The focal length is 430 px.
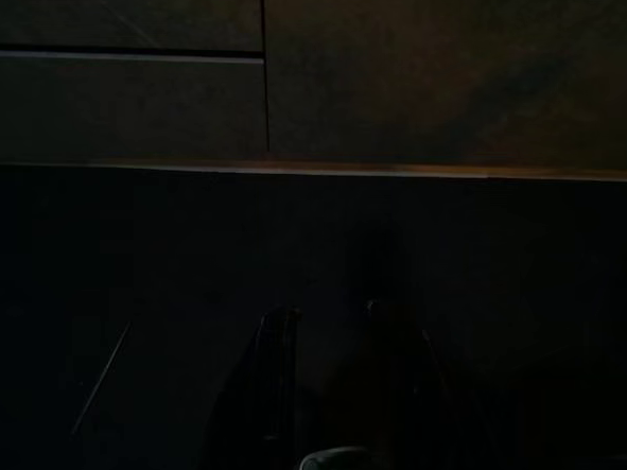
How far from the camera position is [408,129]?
21.35 inches

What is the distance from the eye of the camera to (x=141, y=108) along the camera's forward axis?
0.49 m

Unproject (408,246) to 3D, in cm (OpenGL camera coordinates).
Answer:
(15.9, -1.9, -71.9)

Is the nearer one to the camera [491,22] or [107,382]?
[491,22]

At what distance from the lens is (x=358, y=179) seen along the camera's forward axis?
73.9 centimetres

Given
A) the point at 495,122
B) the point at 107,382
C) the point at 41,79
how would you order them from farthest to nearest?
the point at 107,382 > the point at 495,122 > the point at 41,79

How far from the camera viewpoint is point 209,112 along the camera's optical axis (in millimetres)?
498

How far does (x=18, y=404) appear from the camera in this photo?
2.049 ft

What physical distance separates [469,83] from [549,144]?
232mm

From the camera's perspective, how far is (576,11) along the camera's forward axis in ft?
1.12

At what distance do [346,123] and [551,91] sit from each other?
225 millimetres

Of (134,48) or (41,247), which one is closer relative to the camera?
(134,48)

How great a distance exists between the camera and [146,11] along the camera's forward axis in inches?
13.26

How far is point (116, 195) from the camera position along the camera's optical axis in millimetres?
708

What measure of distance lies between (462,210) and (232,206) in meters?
0.39

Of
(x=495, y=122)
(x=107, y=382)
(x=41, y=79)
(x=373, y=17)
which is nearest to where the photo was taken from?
(x=373, y=17)

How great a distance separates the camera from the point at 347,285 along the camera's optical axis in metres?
0.70

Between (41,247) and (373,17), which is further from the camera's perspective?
(41,247)

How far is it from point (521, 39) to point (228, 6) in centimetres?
25.3

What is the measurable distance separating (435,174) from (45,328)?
675 mm

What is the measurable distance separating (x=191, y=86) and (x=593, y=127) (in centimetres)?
48.9

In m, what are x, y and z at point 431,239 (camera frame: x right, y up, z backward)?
(0.198, -0.007, -0.725)

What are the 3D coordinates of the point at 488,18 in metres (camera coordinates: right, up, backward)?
(0.143, 0.177, -0.349)
